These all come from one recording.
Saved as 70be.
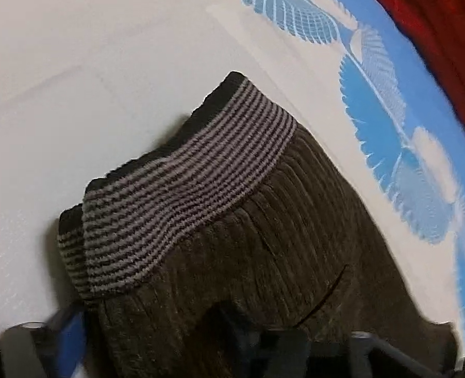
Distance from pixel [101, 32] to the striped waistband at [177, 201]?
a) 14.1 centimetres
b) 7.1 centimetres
a
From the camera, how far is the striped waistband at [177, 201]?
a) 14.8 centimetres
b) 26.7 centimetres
a
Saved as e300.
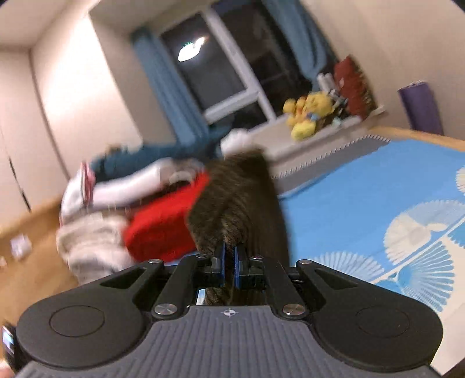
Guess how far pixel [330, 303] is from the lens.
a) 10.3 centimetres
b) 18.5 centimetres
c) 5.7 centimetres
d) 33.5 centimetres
c
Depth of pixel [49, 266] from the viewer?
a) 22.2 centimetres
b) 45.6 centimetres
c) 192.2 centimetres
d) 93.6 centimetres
d
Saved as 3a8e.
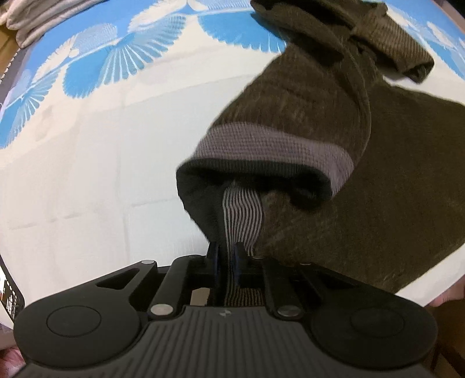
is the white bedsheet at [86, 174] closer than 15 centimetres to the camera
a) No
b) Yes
a
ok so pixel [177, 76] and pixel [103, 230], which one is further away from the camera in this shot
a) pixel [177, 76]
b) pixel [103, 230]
a
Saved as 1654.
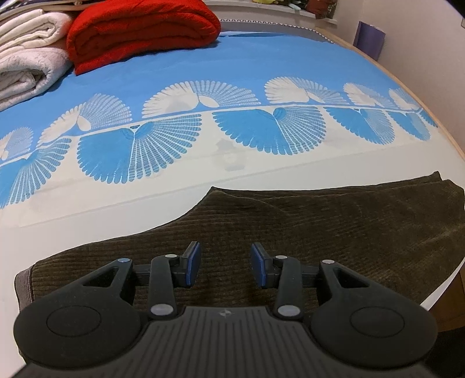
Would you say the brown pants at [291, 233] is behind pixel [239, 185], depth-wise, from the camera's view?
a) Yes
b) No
b
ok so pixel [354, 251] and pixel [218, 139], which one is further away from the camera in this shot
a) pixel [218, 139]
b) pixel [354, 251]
a
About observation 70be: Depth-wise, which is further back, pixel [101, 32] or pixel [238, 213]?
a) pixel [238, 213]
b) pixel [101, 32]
b
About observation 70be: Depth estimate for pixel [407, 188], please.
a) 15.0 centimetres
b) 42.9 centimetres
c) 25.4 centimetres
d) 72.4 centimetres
b
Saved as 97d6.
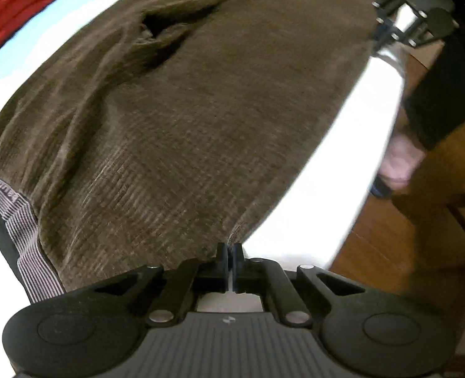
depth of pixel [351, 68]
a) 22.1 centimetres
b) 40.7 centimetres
a
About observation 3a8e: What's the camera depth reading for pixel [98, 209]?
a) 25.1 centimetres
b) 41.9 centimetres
a
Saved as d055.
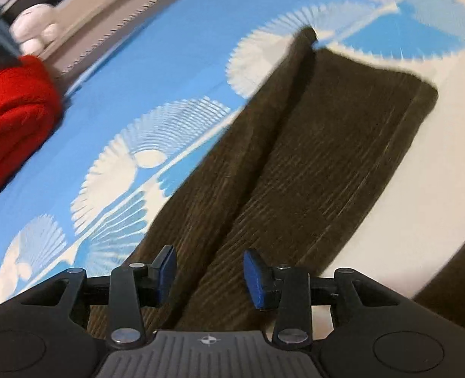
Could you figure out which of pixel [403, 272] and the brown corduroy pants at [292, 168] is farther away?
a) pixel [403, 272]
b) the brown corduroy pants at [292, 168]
b
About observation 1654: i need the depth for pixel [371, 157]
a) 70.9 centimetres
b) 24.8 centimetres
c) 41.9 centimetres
c
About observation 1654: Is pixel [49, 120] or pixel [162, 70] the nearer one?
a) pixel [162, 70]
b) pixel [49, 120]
b
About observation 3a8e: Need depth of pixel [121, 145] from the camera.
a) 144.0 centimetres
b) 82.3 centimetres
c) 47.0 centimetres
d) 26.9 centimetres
d
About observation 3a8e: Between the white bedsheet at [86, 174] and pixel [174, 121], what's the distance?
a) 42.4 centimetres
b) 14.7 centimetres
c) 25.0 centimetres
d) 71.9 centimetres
b
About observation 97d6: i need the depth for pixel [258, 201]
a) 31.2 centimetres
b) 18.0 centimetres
b
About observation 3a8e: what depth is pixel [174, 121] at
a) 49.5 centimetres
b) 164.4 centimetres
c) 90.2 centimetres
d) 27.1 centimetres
d
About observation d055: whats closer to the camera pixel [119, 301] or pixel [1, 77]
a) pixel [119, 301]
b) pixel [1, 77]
a
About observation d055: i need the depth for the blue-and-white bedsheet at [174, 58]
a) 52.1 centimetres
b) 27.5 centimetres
a
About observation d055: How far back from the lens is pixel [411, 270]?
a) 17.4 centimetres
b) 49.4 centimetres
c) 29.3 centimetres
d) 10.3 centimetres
a
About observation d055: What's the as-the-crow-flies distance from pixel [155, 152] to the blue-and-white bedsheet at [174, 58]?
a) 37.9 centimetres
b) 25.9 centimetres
b
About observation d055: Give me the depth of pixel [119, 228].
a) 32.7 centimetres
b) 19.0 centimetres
a
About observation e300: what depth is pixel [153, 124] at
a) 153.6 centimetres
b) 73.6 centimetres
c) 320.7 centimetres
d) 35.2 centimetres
a
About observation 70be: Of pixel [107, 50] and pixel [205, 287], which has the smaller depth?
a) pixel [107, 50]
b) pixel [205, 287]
b
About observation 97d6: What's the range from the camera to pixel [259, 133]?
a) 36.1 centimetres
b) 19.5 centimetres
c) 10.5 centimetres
b
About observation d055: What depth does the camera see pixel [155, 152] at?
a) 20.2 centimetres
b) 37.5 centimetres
b
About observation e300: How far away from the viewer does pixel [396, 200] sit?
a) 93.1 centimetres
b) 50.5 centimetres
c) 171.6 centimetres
b
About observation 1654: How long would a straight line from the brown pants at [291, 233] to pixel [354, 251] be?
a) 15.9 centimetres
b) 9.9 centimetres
b
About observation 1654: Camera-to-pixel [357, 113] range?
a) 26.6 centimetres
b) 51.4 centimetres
b
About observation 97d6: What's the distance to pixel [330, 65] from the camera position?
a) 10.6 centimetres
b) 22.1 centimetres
b
